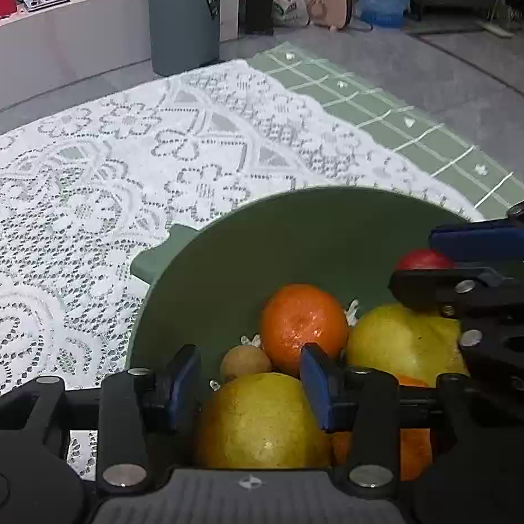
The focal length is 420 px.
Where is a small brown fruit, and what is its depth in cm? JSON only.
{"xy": [244, 363], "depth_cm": 20.1}
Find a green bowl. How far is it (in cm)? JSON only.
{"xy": [190, 283], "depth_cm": 18.0}
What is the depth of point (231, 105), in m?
0.421
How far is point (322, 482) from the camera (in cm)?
6.0
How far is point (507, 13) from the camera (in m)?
2.607
